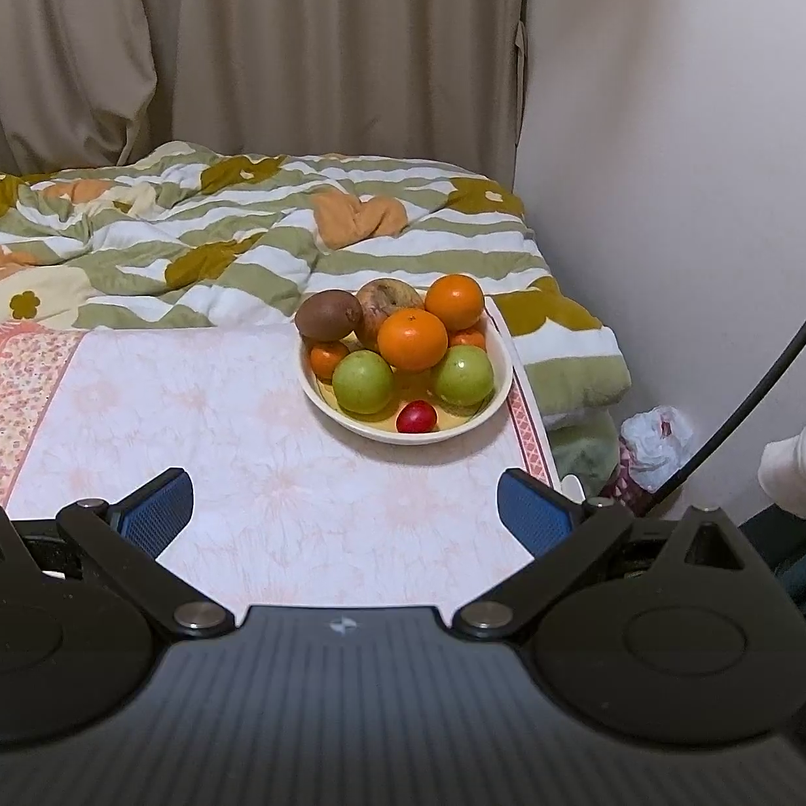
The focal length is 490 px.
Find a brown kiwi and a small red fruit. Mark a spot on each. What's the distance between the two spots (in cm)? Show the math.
Brown kiwi: pixel (329, 314), depth ≈ 42.5 cm
Small red fruit: pixel (417, 417), depth ≈ 39.3 cm
Offset in the image plane ≈ 11.3 cm
Depth offset = 42.5 - 39.3 = 3.2 cm
Total distance = √(offset in the image plane² + depth offset²) = √(11.3² + 3.2²) = 11.7 cm
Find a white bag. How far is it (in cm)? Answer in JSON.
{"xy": [653, 440], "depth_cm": 72.3}
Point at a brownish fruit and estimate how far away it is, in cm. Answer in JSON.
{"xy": [387, 299], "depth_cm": 45.1}
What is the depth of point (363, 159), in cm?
135.6
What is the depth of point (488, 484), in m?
0.377
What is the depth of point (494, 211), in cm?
109.8
